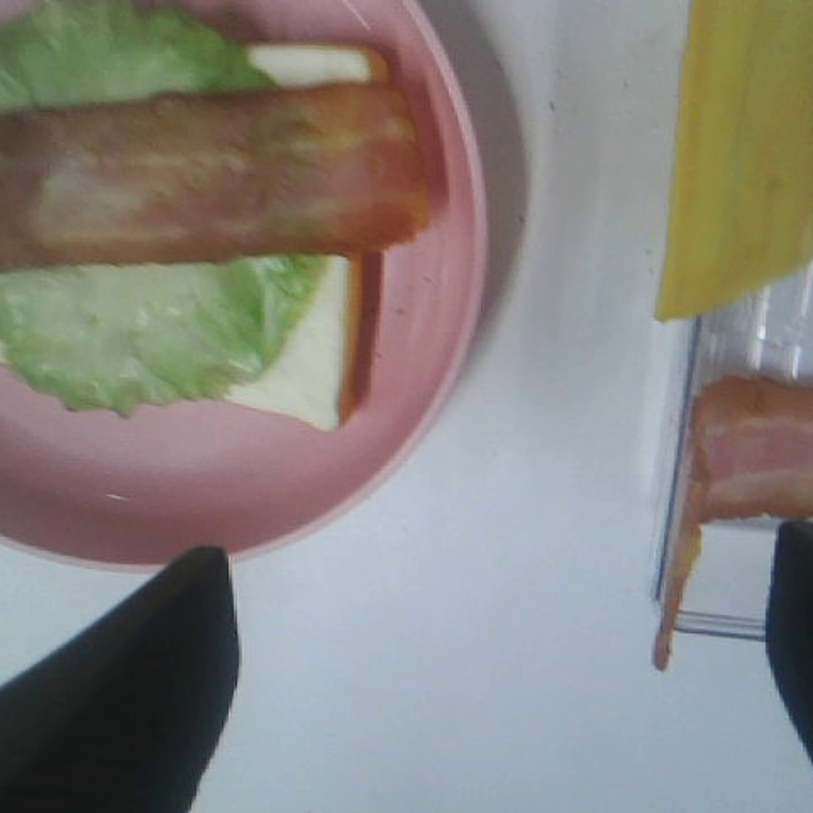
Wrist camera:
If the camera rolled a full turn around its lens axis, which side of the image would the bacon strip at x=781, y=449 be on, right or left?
right
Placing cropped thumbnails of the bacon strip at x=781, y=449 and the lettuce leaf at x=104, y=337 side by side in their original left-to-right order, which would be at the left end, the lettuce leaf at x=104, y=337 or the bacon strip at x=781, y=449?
the lettuce leaf
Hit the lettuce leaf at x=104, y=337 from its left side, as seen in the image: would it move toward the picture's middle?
yes
